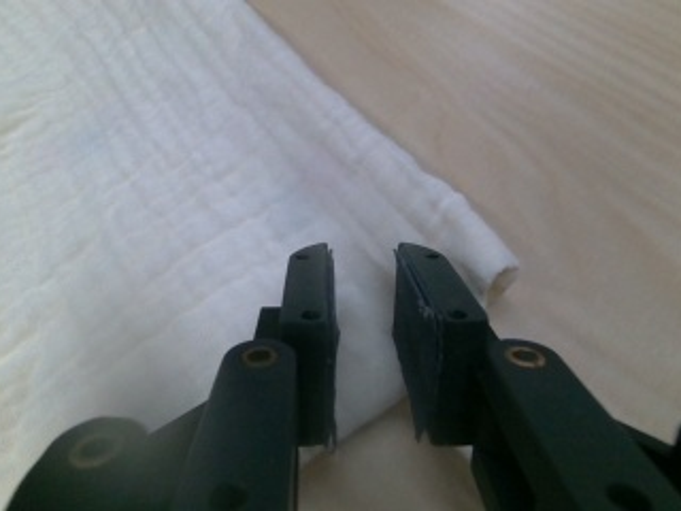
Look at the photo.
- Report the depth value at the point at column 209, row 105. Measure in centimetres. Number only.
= 14.7
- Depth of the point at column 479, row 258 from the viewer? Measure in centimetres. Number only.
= 9.8
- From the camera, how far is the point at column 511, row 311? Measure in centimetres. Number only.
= 11.1
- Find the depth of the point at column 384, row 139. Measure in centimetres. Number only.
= 13.0
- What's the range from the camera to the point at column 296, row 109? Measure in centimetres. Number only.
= 13.7
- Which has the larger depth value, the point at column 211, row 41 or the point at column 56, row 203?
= point at column 211, row 41
